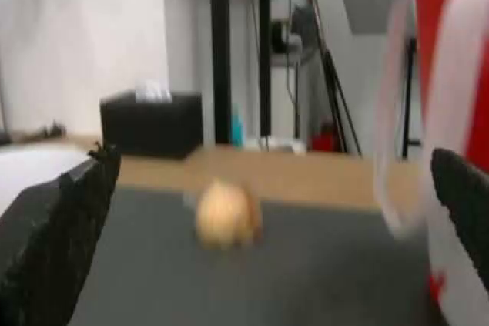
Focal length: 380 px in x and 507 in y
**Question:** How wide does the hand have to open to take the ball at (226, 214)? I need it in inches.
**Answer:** Approximately 3.5in.

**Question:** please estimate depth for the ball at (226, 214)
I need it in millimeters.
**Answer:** Estimated at 491mm.

